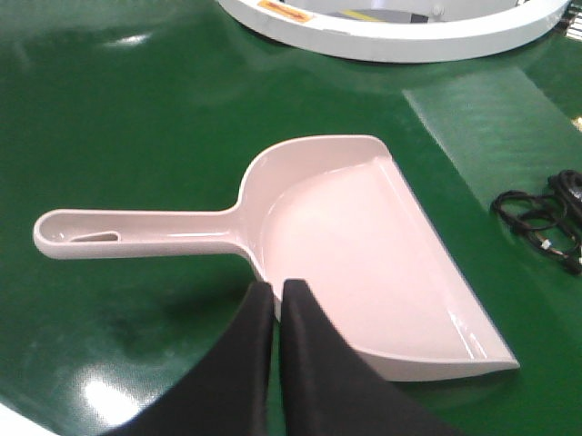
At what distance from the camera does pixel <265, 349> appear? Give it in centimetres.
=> 8.3
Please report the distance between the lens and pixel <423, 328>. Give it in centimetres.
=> 31.8
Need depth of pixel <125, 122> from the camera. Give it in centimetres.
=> 48.9
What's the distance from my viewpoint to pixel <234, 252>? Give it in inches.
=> 11.4
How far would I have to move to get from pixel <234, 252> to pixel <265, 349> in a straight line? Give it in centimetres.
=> 21.0
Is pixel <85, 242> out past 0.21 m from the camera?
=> yes
